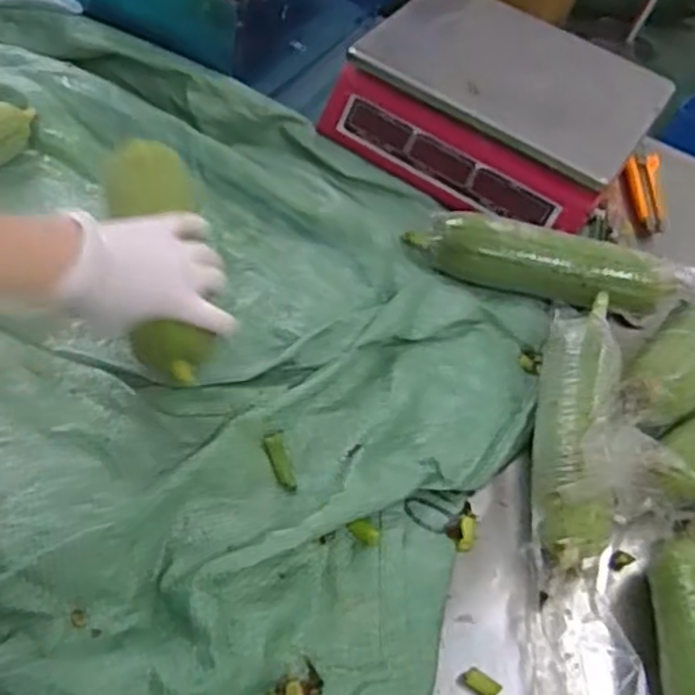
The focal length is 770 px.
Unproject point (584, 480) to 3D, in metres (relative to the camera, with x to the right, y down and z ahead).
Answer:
(0.167, 0.096, 0.574)

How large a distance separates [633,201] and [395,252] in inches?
11.55

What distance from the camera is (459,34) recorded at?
84.9cm

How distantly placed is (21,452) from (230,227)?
1.014 ft

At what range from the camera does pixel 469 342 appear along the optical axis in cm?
71.0

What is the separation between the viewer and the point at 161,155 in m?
0.636

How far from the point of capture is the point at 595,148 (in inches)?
30.62

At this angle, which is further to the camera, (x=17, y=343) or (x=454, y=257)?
(x=454, y=257)

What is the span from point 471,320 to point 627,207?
268 mm

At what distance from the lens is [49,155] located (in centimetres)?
76.9

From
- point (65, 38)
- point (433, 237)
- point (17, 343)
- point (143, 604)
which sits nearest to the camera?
point (143, 604)

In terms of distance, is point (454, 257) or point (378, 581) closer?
point (378, 581)

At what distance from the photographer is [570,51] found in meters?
0.836

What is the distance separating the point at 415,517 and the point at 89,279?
0.303m

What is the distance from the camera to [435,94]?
30.80 inches

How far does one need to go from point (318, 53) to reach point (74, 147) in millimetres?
346

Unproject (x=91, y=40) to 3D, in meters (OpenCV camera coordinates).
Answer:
(-0.277, -0.330, 0.819)

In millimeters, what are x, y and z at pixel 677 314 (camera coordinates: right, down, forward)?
(287, -28, 718)

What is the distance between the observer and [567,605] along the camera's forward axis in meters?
0.556

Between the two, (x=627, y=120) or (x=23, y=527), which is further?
(x=627, y=120)

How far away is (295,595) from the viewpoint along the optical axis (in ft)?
1.767

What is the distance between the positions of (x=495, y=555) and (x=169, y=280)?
32.4cm

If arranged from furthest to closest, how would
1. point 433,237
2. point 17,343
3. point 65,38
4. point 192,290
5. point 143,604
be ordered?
1. point 65,38
2. point 433,237
3. point 17,343
4. point 192,290
5. point 143,604
